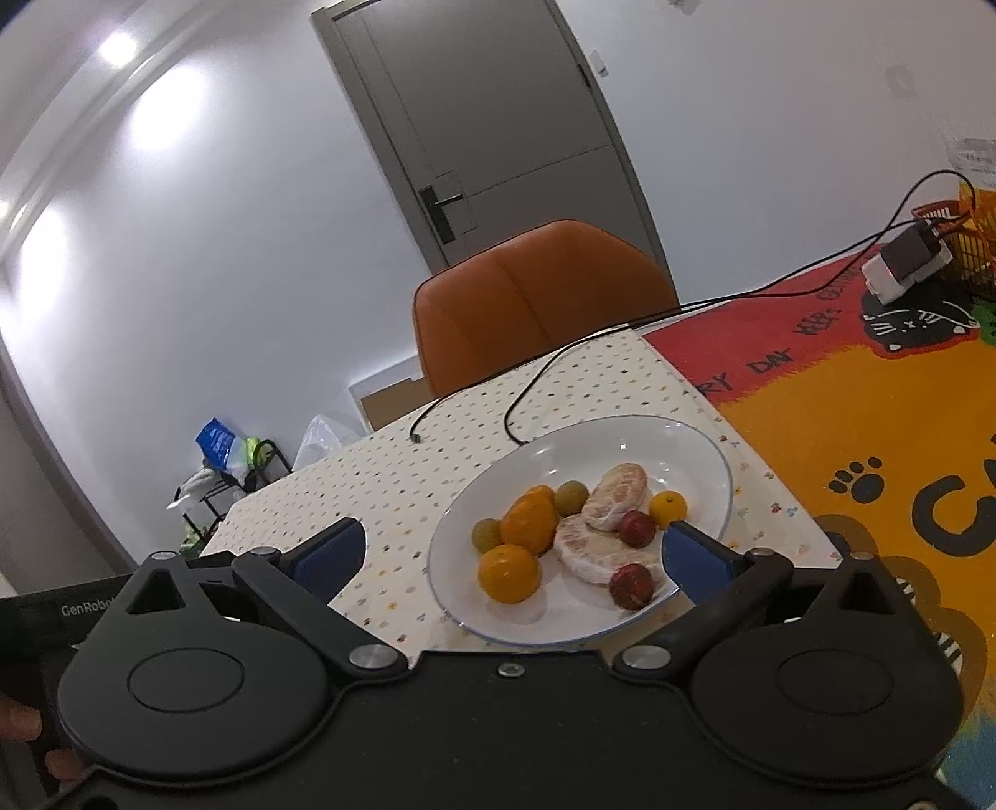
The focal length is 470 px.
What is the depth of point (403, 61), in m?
1.370
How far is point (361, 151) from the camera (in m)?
1.513
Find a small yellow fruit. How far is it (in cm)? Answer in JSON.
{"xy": [669, 507], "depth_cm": 27.5}
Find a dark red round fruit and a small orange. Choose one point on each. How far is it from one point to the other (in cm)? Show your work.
Dark red round fruit: pixel (630, 586), depth ≈ 22.8 cm
Small orange: pixel (506, 572), depth ≈ 27.5 cm
Gap in the image plane ≈ 6.6 cm
Depth gap = 27.5 - 22.8 = 4.7 cm
Total distance = √(gap in the image plane² + depth gap²) = √(6.6² + 4.7²) = 8.1 cm
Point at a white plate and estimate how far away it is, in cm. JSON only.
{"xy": [568, 611], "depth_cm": 26.3}
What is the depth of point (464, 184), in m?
1.601
